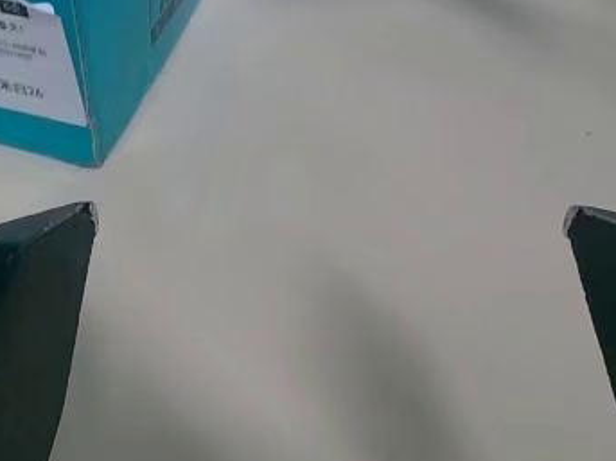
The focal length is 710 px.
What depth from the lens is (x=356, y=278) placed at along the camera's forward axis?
16.5cm

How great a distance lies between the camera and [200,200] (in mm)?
174

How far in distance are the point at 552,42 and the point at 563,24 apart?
11mm

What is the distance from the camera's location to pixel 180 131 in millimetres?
187

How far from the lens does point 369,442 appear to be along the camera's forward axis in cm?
14.3

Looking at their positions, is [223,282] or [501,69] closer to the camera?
[223,282]

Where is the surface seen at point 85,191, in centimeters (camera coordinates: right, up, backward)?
(-5.5, 1.0, -17.1)

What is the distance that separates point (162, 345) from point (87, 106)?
0.057m

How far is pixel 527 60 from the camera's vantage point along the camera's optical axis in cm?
22.2

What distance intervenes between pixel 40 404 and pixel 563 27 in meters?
0.212

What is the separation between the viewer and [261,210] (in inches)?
6.86

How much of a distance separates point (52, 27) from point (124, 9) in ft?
0.076

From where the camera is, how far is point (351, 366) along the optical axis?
0.152 meters

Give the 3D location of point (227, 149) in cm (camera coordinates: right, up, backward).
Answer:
(-2.1, 2.1, -18.5)

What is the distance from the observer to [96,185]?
172mm

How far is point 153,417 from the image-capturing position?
14.0 centimetres

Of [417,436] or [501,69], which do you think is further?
[501,69]

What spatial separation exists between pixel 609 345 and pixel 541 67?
147mm

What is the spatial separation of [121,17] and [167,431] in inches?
3.65

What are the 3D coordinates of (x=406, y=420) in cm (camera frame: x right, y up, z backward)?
(2.0, -3.8, -14.6)
